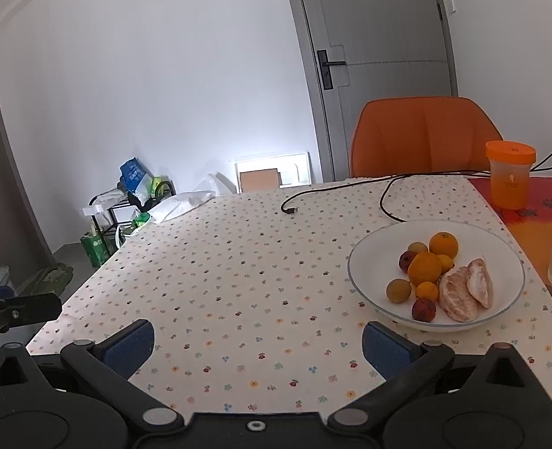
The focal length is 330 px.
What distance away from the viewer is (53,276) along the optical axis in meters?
2.21

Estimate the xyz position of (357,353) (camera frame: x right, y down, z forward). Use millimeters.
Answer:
(77, 119, 282)

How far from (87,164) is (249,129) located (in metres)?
1.30

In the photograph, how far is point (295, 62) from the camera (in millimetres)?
1704

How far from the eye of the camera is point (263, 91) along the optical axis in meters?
1.81

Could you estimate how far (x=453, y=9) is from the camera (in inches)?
50.04

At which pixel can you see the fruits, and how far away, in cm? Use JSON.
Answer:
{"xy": [437, 277], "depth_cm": 31.9}

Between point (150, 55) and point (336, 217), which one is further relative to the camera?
point (150, 55)

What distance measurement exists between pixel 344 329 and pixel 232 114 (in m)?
1.79

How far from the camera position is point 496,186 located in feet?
1.59

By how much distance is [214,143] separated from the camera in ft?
6.53

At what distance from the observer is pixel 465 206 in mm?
507

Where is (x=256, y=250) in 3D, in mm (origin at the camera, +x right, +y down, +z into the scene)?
(-30, 40, 502)

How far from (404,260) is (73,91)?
8.079 ft

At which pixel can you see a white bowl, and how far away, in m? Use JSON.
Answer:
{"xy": [509, 257], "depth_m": 0.303}

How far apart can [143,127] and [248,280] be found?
1.92m

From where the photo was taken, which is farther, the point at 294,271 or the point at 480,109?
the point at 480,109

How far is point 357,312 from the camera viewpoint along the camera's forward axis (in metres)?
0.34

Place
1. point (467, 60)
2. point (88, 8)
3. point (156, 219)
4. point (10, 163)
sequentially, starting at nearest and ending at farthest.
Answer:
point (156, 219) < point (467, 60) < point (88, 8) < point (10, 163)
